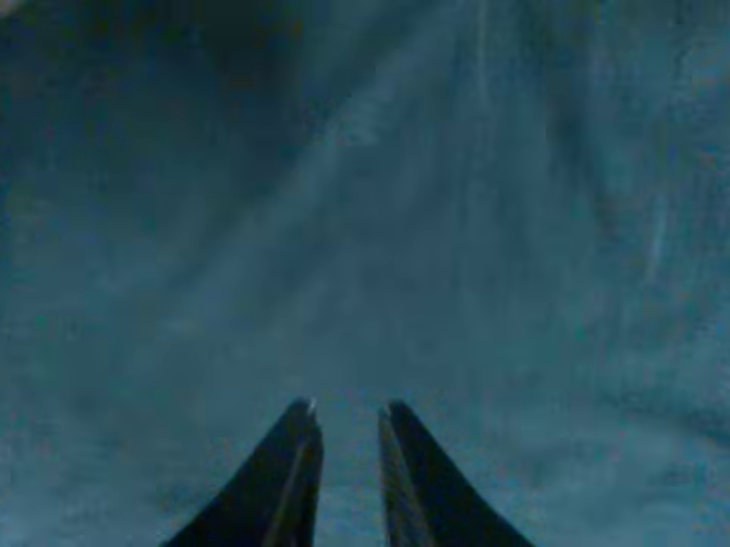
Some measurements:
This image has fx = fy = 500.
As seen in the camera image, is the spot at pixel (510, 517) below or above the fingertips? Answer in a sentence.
The spot at pixel (510, 517) appears below the fingertips in the camera image.

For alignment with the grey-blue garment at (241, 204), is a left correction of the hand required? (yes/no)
yes

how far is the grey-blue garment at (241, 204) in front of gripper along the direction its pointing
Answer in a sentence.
The axial distance from the jaws to the grey-blue garment at (241, 204) is 12.5 cm.

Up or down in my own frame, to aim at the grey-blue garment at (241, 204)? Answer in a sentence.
Per the wrist feed, pointing the jaws at the grey-blue garment at (241, 204) needs a move up.

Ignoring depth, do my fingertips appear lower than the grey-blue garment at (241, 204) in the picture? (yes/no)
Yes.

